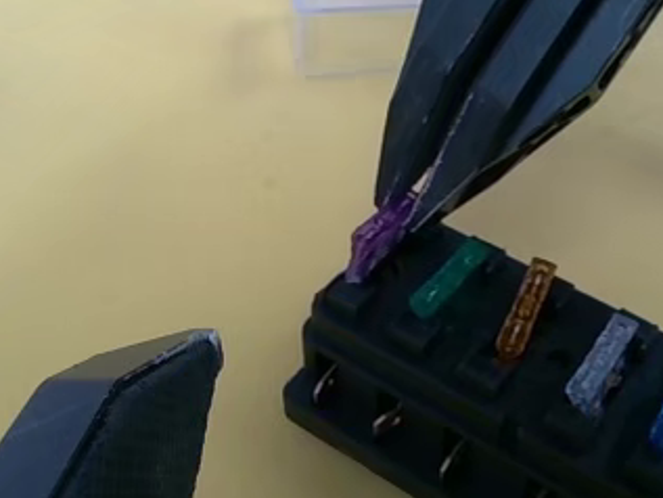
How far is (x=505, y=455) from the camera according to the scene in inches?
5.71

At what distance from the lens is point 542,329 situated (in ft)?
0.501

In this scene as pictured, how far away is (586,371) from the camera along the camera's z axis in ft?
0.466

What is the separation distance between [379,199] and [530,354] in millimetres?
43

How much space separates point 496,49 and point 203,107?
0.121 m

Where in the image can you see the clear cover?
(362, 3)

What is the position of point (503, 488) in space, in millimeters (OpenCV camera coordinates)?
(32, 45, 152)

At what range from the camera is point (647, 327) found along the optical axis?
0.149 metres

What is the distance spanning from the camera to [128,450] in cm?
7.6

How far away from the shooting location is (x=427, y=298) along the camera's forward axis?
0.156 metres

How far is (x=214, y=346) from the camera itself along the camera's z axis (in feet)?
0.340

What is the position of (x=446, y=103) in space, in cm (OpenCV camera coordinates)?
(2.1, -2.7, 15.1)

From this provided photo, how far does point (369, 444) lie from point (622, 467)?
5.1 centimetres

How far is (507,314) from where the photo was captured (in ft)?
0.508

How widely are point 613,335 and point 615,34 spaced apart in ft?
0.175
